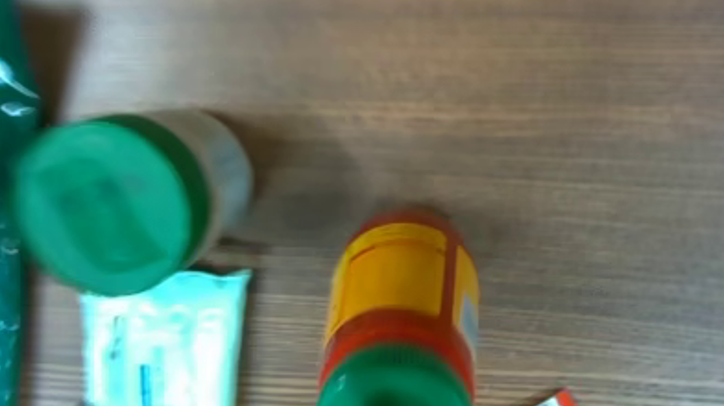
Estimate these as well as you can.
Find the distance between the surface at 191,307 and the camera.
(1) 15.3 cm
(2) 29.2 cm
2
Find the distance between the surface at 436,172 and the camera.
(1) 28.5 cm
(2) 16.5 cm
1
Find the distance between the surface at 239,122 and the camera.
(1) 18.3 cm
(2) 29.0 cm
2
